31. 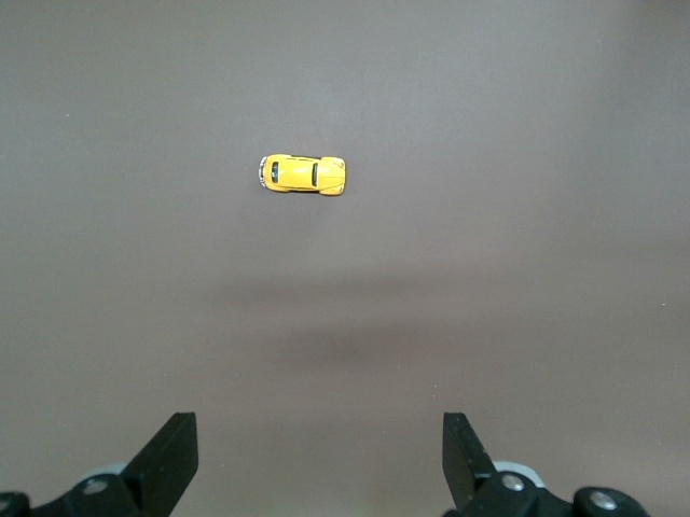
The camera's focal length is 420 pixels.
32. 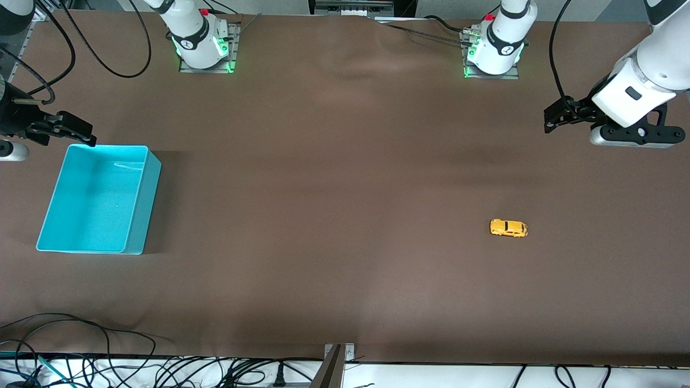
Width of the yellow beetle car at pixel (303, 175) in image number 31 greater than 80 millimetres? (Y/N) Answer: N
